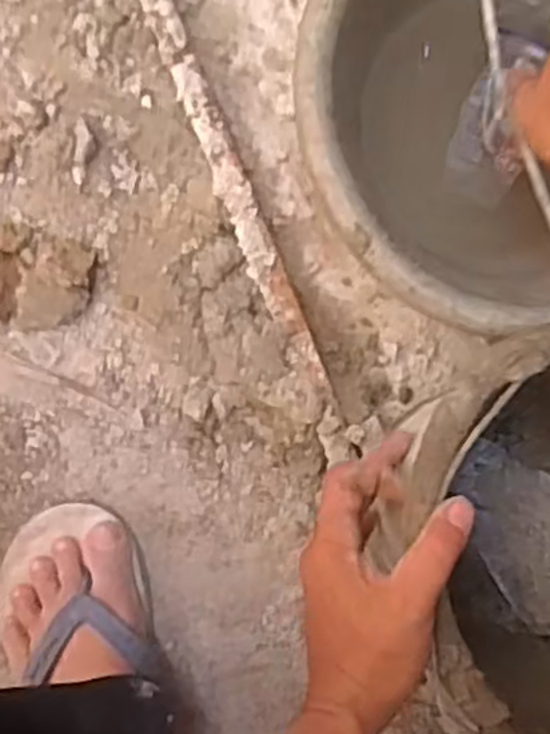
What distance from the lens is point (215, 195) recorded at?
0.61 m

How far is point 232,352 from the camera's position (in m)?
0.62

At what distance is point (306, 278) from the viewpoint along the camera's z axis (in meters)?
0.65

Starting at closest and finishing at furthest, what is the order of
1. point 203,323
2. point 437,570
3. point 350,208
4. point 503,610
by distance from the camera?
point 437,570 → point 350,208 → point 503,610 → point 203,323

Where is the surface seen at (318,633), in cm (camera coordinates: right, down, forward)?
(2.3, 14.0, 45.2)

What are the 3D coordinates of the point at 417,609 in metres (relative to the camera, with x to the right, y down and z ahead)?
(0.070, 0.119, 0.418)

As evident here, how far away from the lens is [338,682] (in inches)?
17.09

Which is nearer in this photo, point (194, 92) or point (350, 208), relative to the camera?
point (350, 208)

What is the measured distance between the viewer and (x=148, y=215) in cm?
65.6

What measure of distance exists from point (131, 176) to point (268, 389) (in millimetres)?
186

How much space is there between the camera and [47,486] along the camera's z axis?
0.68 m

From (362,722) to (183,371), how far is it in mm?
319

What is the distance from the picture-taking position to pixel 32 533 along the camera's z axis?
25.94 inches

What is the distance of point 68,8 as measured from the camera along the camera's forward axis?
2.099 feet

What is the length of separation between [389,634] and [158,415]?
303 millimetres

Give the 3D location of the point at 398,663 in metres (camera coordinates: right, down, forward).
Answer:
(0.061, 0.148, 0.423)

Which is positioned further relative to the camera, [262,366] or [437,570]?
[262,366]

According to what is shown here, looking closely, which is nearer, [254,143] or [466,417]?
[466,417]

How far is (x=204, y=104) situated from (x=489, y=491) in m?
0.33

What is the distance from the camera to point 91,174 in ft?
2.14

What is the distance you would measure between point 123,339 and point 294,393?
0.14 m

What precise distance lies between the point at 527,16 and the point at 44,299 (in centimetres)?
38.3

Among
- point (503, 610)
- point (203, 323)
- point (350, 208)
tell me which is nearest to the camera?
point (350, 208)
